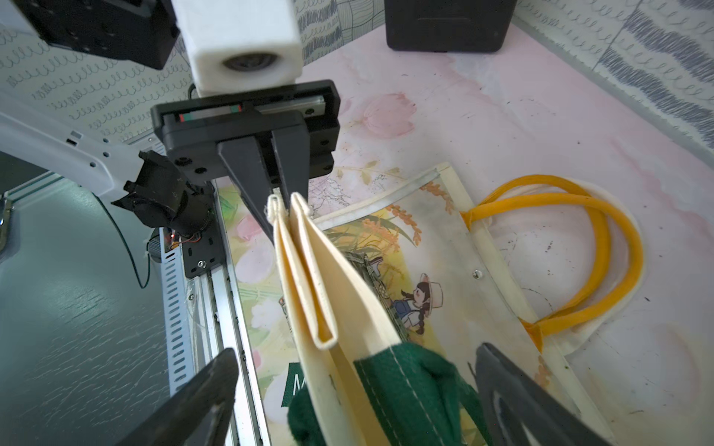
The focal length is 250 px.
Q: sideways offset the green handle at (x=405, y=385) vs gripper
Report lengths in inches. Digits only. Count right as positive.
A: +0.7
